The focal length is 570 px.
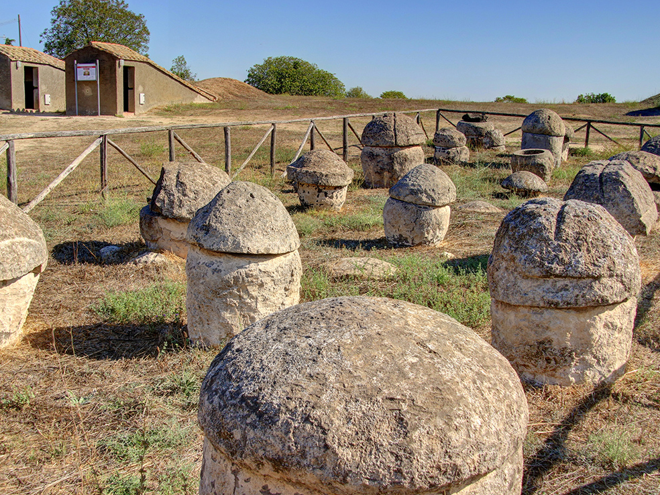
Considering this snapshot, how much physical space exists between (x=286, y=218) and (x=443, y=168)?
1048 cm

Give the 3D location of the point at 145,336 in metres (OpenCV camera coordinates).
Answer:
(-1.67, 0.81, 5.12)

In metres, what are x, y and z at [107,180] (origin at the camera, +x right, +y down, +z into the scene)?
(-4.23, -1.28, 10.67)

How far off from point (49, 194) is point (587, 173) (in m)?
8.79

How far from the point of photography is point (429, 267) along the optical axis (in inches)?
262

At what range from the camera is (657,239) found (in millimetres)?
8017

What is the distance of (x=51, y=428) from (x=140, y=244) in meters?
4.24

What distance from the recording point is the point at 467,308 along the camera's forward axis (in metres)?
5.46

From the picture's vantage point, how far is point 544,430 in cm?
369

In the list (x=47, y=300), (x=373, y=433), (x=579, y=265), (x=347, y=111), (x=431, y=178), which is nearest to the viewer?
(x=373, y=433)

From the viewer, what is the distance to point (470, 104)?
92.3 feet

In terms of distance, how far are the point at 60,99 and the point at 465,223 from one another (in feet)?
75.3

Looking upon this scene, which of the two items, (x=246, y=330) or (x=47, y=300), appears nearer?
(x=246, y=330)

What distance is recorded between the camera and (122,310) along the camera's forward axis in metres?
5.39

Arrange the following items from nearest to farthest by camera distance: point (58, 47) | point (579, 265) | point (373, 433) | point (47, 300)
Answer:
point (373, 433), point (579, 265), point (47, 300), point (58, 47)

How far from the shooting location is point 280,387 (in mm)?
1873

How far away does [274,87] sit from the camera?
38.9m

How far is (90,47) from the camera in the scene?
2158cm

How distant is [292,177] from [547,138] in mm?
7911

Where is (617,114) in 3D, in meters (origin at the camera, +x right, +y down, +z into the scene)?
(13.25, -6.15, 26.48)

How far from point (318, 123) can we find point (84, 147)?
9.74m

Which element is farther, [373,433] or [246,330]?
[246,330]

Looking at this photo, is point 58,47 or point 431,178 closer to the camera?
point 431,178
